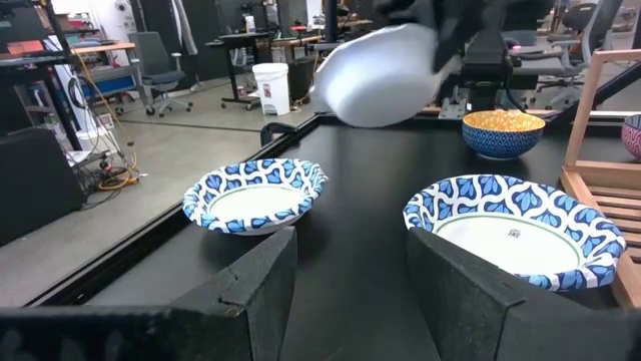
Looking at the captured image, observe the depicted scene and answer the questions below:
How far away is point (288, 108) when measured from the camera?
4.51 metres

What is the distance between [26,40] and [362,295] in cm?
344.4

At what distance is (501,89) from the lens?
0.65 metres

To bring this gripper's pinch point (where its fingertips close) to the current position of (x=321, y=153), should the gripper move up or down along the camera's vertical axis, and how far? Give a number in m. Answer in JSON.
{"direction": "up", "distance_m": 0.075}

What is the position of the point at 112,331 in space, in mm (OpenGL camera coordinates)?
(-23, -16, -35)

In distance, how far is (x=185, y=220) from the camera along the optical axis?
1.412ft

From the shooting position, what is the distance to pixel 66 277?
321mm

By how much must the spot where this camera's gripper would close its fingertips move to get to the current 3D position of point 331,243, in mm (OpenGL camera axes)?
(-1, -48, -258)

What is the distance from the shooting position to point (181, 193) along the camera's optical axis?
8.197 feet

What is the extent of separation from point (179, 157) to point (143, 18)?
2.82 m

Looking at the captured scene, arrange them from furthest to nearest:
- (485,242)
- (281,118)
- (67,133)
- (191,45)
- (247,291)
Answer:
(191,45), (281,118), (67,133), (485,242), (247,291)

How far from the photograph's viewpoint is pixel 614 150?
51.9cm

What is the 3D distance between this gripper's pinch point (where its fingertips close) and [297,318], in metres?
0.20

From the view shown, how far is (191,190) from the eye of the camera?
0.41 meters

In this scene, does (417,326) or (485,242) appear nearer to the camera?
(417,326)

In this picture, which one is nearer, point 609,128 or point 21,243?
point 609,128

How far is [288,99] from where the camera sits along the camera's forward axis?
4.49 m

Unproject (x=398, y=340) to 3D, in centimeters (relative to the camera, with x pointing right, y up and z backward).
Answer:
(5.8, -12.1, -25.0)

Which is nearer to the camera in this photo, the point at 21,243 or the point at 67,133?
the point at 21,243

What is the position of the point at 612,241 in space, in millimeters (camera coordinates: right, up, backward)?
(239, -48, -265)

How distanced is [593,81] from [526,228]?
223 millimetres

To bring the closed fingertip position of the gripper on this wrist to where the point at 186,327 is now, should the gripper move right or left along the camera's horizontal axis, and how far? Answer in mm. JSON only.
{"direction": "left", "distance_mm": 26}

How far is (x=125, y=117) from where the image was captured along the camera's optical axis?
490.1cm

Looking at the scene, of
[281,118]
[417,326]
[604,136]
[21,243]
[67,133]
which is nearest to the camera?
[417,326]

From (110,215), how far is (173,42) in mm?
3663

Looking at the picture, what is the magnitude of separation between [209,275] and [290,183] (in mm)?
190

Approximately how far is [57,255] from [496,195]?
2.36m
